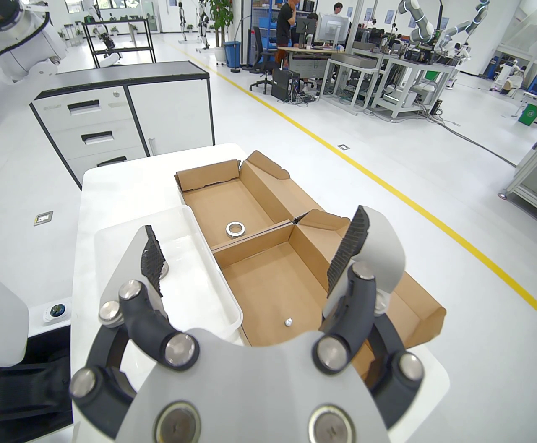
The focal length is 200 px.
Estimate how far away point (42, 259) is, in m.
1.204
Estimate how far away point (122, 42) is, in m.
4.058
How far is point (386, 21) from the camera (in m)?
4.630
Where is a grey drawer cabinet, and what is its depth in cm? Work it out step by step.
Pixel: (126, 110)
Opposite edges: (46, 136), (209, 87)
Size in the image = sqrt((209 - 46)**2 + (136 - 87)**2) = 170 px
Actual size ~ 76.8 cm
Distance = focal length * actual size / size in the image = 200 * 76.8 / 170 = 90.4 cm
